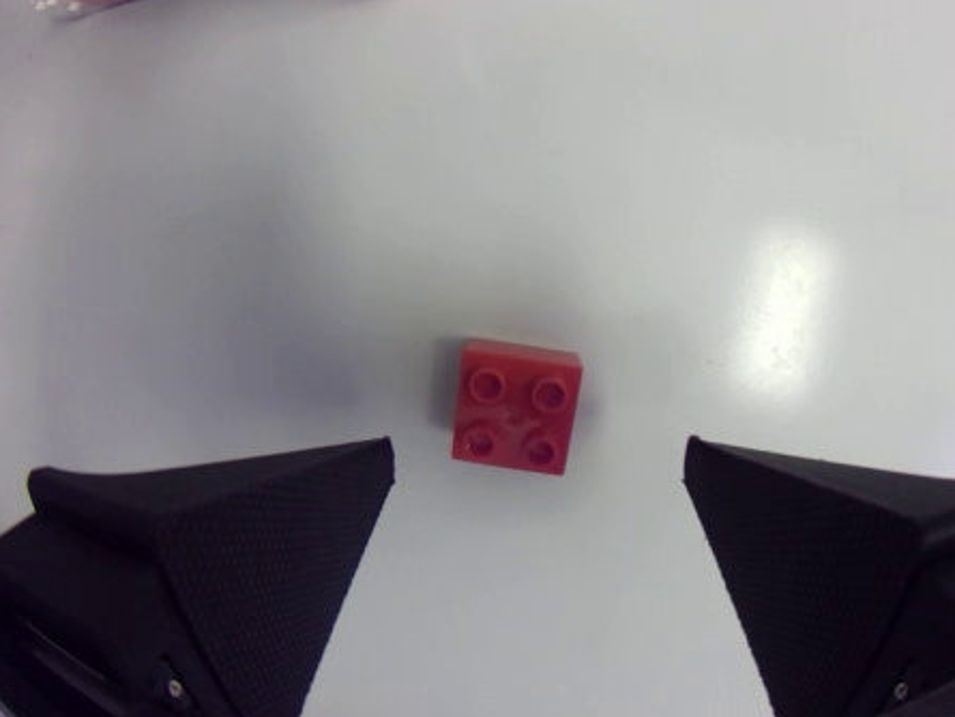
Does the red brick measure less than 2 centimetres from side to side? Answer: No.
